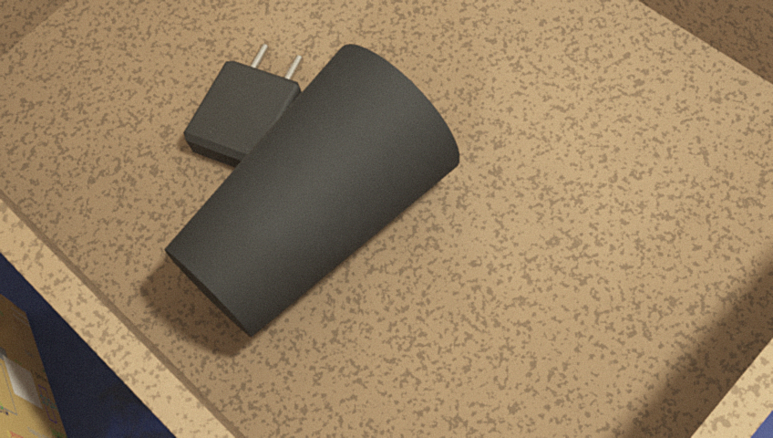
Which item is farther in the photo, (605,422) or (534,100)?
(534,100)

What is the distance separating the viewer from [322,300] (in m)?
0.426

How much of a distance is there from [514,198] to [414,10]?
0.116m

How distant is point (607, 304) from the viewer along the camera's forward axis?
1.345 ft

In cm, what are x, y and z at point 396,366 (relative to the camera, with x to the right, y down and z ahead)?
(0.4, 6.2, 40.9)

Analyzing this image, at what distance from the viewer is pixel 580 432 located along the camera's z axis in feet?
1.276

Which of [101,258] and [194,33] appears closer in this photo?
[101,258]

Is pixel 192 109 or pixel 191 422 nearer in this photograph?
pixel 191 422

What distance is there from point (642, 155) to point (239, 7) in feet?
0.710

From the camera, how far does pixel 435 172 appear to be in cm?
40.2

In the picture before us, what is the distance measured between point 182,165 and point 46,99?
86 mm

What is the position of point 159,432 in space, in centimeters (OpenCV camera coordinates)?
(-9.7, 9.1, 41.2)

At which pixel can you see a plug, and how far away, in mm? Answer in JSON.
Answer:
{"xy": [241, 109], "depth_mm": 452}

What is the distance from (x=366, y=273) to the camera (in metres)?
0.429

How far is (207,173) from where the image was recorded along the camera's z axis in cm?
46.0

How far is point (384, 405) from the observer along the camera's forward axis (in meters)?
0.403

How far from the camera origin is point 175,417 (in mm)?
289

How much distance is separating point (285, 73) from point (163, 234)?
0.315 ft
